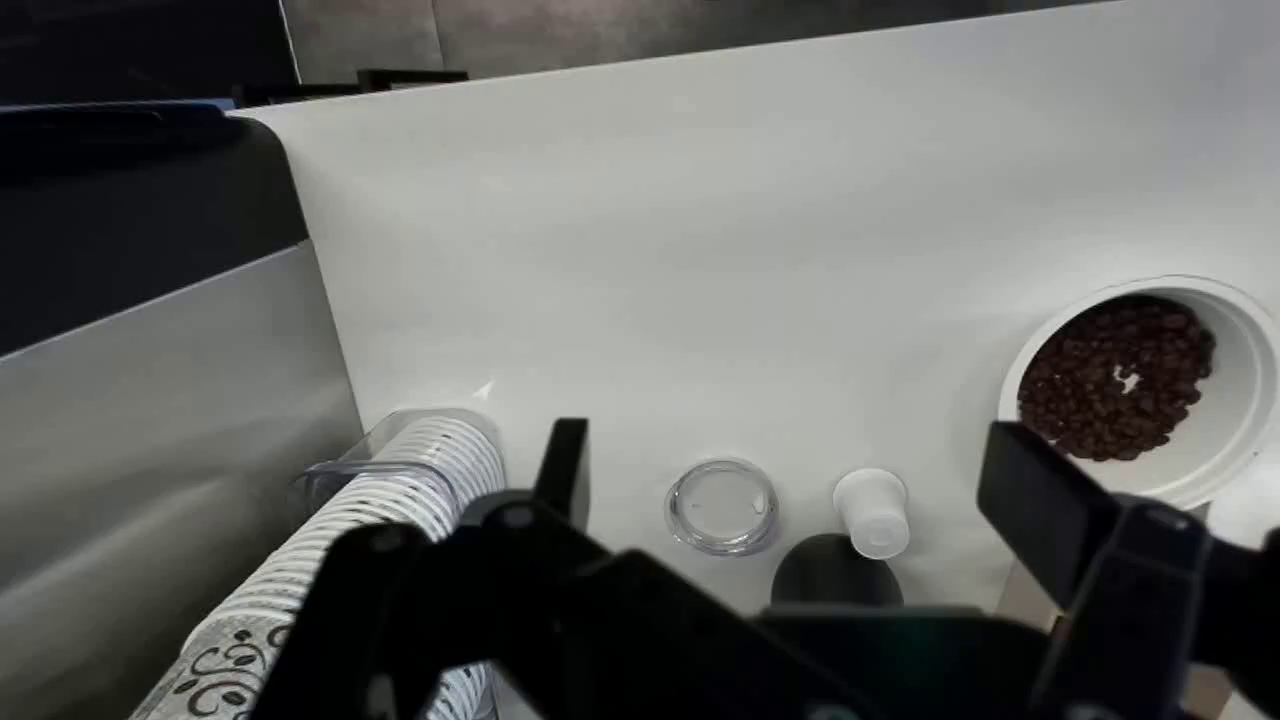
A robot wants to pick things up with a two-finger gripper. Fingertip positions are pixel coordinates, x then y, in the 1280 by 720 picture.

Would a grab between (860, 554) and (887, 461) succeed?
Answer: No

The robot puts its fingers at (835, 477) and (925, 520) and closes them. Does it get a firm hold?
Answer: Yes

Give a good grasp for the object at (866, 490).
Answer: [[825, 484], [921, 533]]

